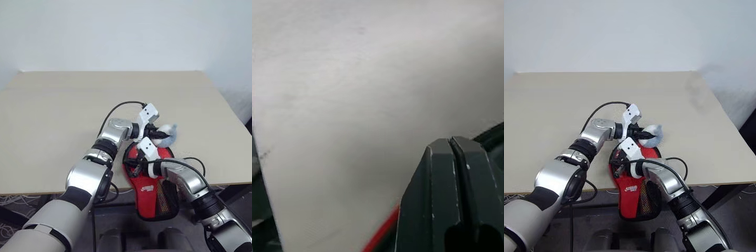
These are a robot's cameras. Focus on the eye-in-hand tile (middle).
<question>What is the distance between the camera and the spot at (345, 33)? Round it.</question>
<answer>0.19 m</answer>
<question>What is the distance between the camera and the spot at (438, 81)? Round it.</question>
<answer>0.14 m</answer>
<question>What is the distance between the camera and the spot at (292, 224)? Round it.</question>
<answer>0.12 m</answer>
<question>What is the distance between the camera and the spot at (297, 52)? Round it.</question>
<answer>0.19 m</answer>
